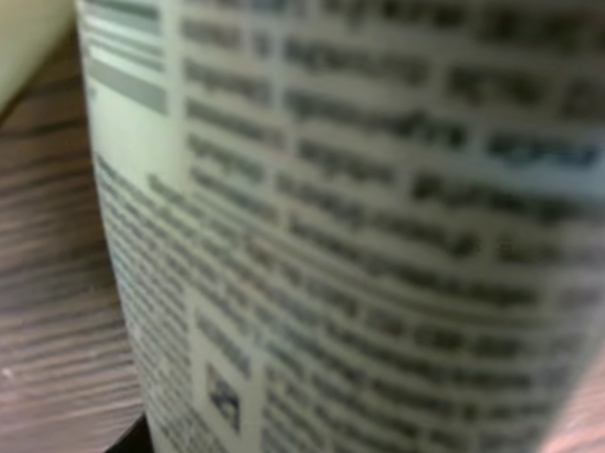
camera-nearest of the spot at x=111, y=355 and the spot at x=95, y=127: The spot at x=95, y=127.
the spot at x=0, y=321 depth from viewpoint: 8.9 cm.
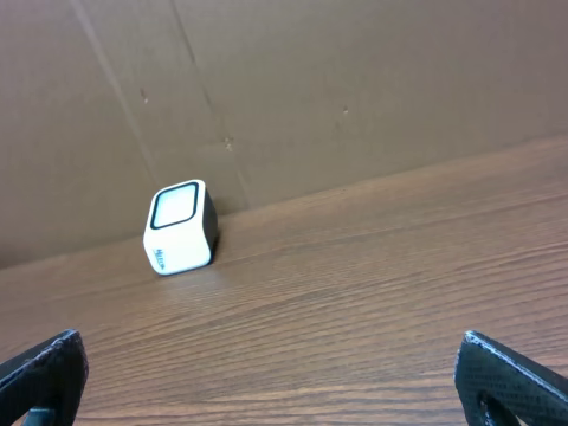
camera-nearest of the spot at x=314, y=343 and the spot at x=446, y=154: The spot at x=314, y=343.
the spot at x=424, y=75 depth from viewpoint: 54.0 cm.
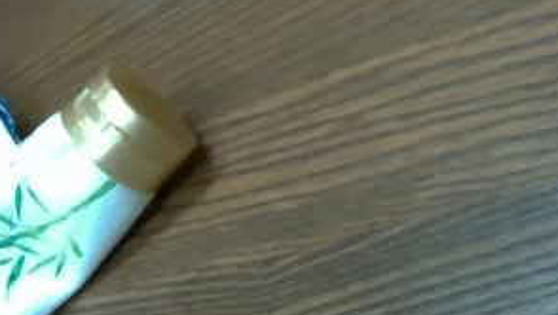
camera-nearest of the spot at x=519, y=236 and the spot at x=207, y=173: The spot at x=519, y=236.
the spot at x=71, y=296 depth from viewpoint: 26.2 cm.
